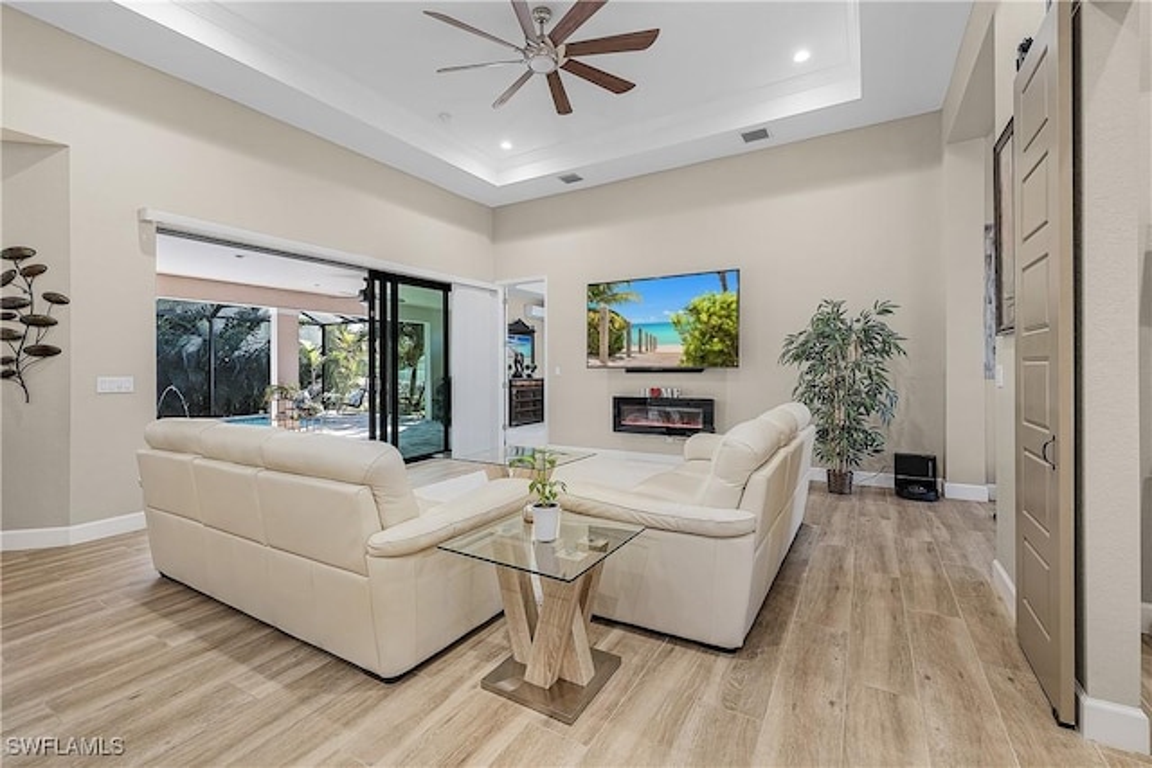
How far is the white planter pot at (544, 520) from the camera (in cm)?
201.4
